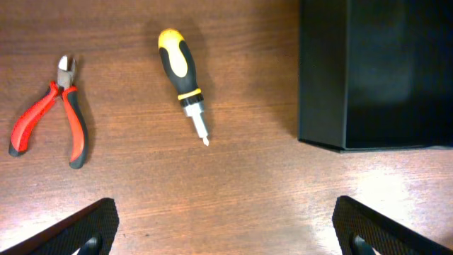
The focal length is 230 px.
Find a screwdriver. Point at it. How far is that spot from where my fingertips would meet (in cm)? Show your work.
Where the fingertips would meet: pixel (224, 209), depth ≈ 9.5 cm
Screwdriver: pixel (178, 63), depth ≈ 21.6 cm
Forward = object depth - fingertip depth = 21.6 - 9.5 = 12.1 cm
Right of the fingertips ≈ -4.5 cm
Down from the fingertips ≈ -9.4 cm
Straight-line distance = √(forward² + right² + down²) = √(12.1² + (-4.5)² + (-9.4)²) = 16.0 cm
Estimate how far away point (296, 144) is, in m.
0.267
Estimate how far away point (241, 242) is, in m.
0.266
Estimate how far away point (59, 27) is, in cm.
23.0
